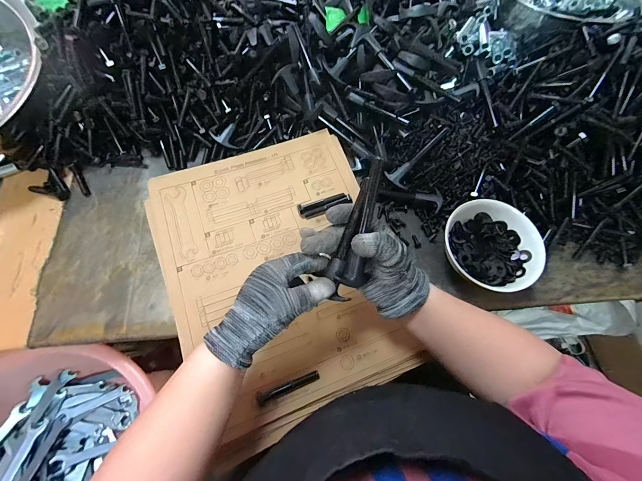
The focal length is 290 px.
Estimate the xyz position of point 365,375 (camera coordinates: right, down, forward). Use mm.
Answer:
(55, 168, 362)

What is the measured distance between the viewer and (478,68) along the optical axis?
49.0cm

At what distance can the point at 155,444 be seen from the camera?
226mm

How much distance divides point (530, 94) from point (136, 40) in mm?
602

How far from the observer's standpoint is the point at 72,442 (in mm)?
489

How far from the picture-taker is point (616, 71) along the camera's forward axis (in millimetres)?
417

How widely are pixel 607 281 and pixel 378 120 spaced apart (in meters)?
0.45

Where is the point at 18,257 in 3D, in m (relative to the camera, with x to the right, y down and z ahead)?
(-0.437, 0.024, 0.422)

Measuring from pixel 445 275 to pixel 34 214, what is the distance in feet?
2.09

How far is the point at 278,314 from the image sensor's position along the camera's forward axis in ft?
0.87

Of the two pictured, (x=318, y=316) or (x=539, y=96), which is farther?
(x=539, y=96)

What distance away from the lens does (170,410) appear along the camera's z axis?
24.0cm

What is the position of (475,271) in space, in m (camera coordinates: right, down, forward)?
(0.210, 0.042, 0.397)

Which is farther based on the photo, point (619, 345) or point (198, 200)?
point (619, 345)

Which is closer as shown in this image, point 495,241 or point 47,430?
point 495,241

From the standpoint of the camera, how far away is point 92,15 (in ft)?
1.30

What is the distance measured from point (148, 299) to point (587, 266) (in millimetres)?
674

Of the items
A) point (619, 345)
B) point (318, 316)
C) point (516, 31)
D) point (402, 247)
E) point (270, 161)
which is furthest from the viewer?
point (619, 345)

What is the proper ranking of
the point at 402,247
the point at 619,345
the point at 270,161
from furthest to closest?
the point at 619,345 > the point at 270,161 > the point at 402,247

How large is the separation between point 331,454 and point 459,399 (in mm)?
129

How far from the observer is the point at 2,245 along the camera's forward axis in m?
0.43

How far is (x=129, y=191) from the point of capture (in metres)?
0.47

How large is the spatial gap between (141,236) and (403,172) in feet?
1.40
